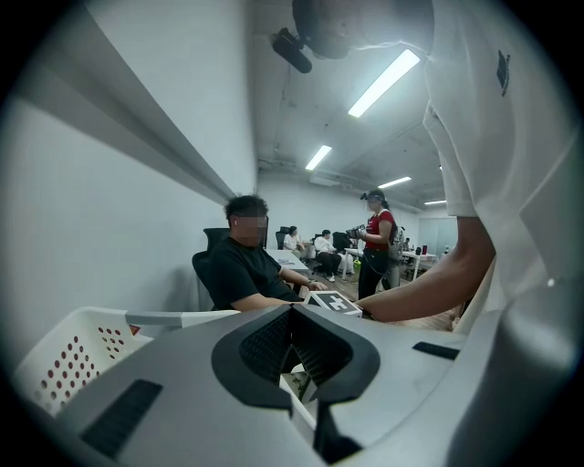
line length pixel 417,227 to pixel 365,218 (feet): 9.3
line length pixel 251,135 to pixel 251,148 (feet): 0.9
line length pixel 315,162 to pixel 300,160 (feet): 3.2
front-most of pixel 251,135, pixel 417,227: pixel 251,135
pixel 365,218 depth (feet): 16.4
pixel 315,162 camera depth (feet): 10.5
pixel 300,160 range from camera (feet): 13.0
